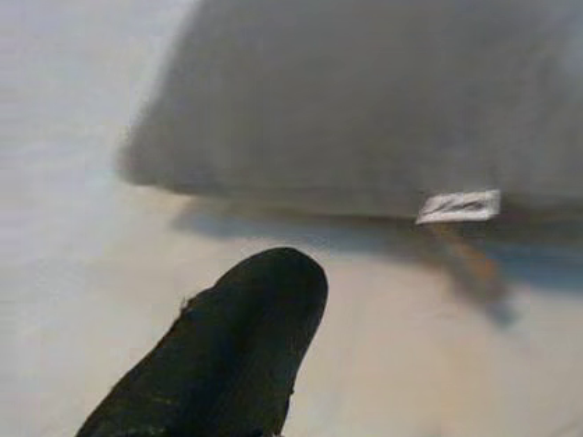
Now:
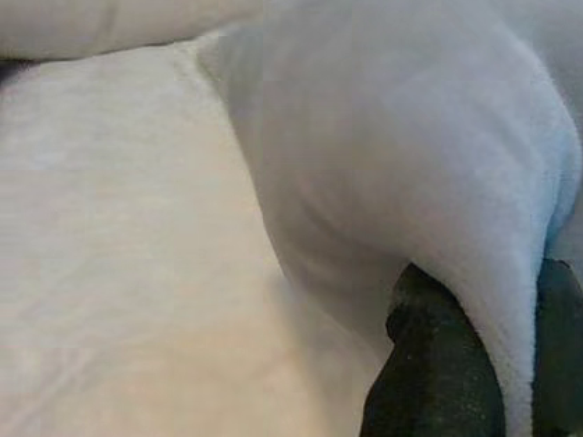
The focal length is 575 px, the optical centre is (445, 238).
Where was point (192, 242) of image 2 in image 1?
[81, 4]
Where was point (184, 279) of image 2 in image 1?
[80, 35]
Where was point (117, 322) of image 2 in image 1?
[26, 82]
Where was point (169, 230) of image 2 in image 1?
out of view
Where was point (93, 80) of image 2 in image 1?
out of view
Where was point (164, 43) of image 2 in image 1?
out of view
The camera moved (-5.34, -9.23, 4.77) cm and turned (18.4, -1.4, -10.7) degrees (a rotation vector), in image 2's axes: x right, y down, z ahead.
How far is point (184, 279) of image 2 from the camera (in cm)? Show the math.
Match in image 1: (80, 35)
Lens distortion: small
With the camera's turn undone = (80, 35) rotated by (-18.4, 1.4, 10.7) degrees = (148, 172)
Shift in y = 172 - 279 = -107 px
Pixels from centre = 172 - 238 = -66 px
Depth = (focal length × move down - pixels from centre × move ahead) / shift = (575 × (-9.23) - (-66) × 4.77) / (-107) = (-5307.25 - (-314.82)) / (-107) = -4992.43 / (-107) = 46.7 cm
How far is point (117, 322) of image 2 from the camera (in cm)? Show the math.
Match in image 1: (26, 82)
Lens distortion: small
With the camera's turn undone = (26, 82) rotated by (-18.4, 1.4, 10.7) degrees = (85, 202)
Shift in y = 202 - 322 = -120 px
Pixels from centre = 202 - 238 = -36 px
Depth = (focal length × move down - pixels from centre × move ahead) / shift = (575 × (-9.23) - (-36) × 4.77) / (-120) = (-5307.25 - (-171.72)) / (-120) = -5135.53 / (-120) = 42.8 cm
